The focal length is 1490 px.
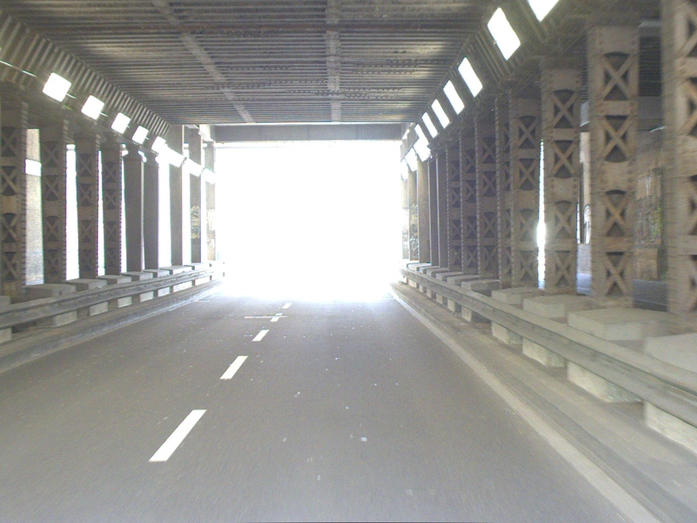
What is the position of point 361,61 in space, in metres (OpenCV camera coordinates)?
(0.24, -3.63, 27.32)

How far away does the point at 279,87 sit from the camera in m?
31.4

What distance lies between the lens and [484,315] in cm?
2410

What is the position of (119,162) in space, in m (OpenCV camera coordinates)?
(-5.16, -2.20, 33.63)

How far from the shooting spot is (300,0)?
64.6 feet

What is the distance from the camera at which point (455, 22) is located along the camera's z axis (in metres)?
22.1

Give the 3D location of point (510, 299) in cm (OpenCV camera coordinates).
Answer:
(217, 51, 1994)

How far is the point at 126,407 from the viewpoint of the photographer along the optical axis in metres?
13.7

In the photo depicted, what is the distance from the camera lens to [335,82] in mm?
30238

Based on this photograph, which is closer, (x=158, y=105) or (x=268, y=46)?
(x=268, y=46)

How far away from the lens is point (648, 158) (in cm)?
1446

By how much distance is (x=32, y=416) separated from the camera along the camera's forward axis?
1313 cm

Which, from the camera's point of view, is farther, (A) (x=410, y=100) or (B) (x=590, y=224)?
(A) (x=410, y=100)

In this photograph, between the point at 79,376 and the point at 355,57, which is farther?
the point at 355,57

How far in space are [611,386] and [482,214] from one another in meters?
18.0

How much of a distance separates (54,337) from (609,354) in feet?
38.9

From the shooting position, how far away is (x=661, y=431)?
10264 mm

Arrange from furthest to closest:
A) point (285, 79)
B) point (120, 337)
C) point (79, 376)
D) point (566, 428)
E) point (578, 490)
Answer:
point (285, 79)
point (120, 337)
point (79, 376)
point (566, 428)
point (578, 490)

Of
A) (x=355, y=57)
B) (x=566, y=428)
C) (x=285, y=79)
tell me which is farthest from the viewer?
(x=285, y=79)

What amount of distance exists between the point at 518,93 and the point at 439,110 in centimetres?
1041

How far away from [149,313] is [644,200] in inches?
686

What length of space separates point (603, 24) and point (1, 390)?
717 centimetres

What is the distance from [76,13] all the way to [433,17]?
198 inches
